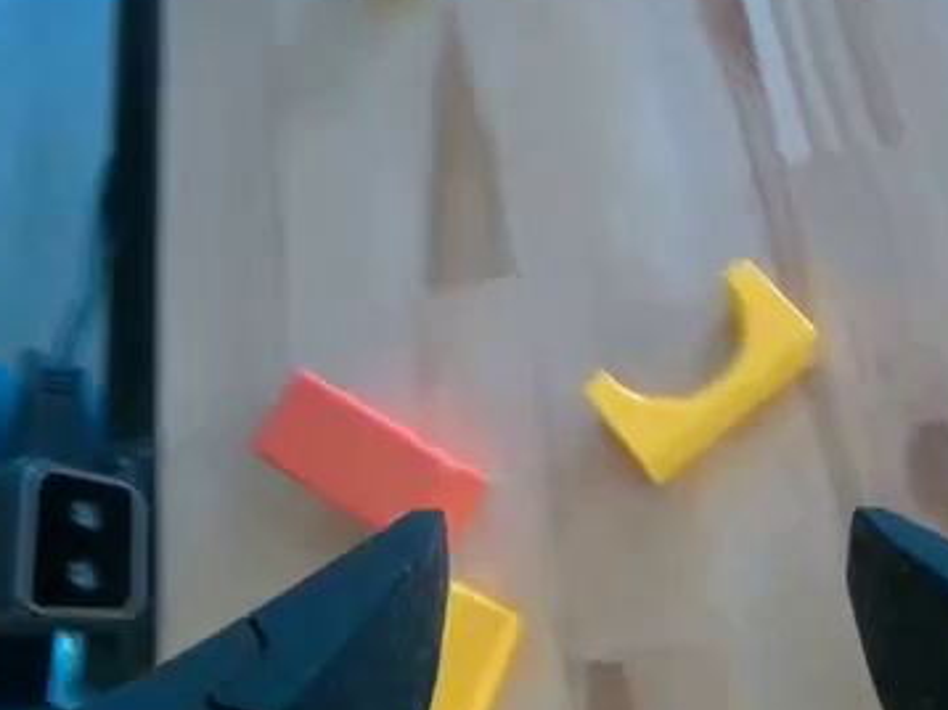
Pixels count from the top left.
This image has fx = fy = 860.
Query: Imagine someone sliding the yellow block near (480, 634) over to the red block near (332, 443). Right or left, in the image?
Result: left
Query: Say whether the yellow block near (480, 634) appears up or down from the red block near (332, 443) in the image.
Result: down
Query: Quick check: if the gripper pushes 300 mm straight ahead, do the fingertips stop short of the yellow block near (480, 634)? (yes/no)
Result: no
